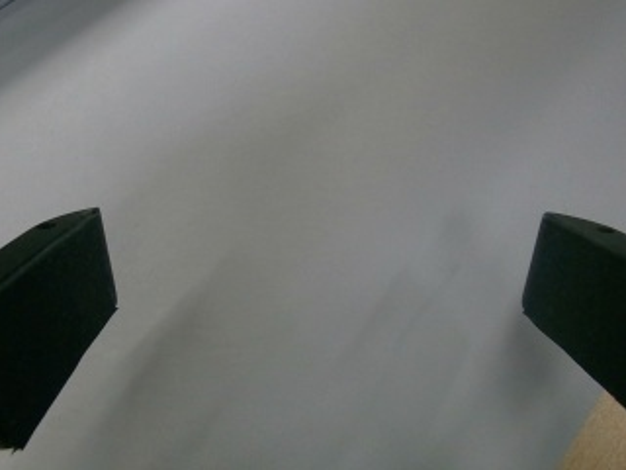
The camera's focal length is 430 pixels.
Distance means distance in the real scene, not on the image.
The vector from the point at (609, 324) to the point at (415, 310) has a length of 5.2 cm.
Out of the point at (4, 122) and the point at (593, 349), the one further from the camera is the point at (4, 122).
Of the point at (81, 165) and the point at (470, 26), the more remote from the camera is the point at (470, 26).
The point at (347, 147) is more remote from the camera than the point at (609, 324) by 6.9 cm.
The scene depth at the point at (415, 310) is 12.2 cm.
